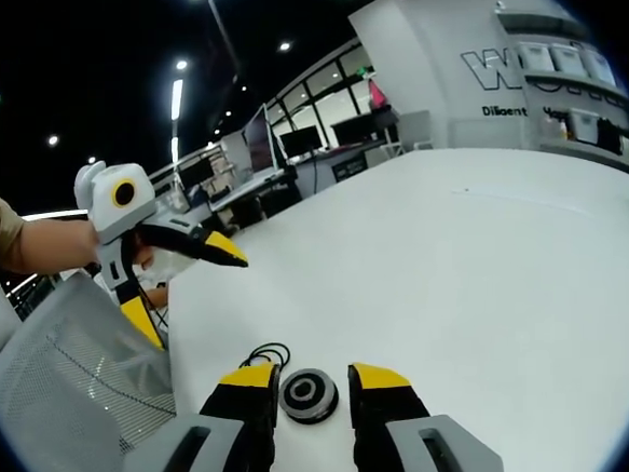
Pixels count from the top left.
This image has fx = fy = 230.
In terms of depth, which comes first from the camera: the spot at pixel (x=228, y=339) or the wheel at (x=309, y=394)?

The wheel at (x=309, y=394) is nearer.

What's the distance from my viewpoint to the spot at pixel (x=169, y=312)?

Depth: 35 centimeters.

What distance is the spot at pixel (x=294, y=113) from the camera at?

Maybe 389 centimeters.

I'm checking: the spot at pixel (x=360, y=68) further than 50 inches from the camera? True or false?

true

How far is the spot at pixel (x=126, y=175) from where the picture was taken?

Approximately 16 centimeters.

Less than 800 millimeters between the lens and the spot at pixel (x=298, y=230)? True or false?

true

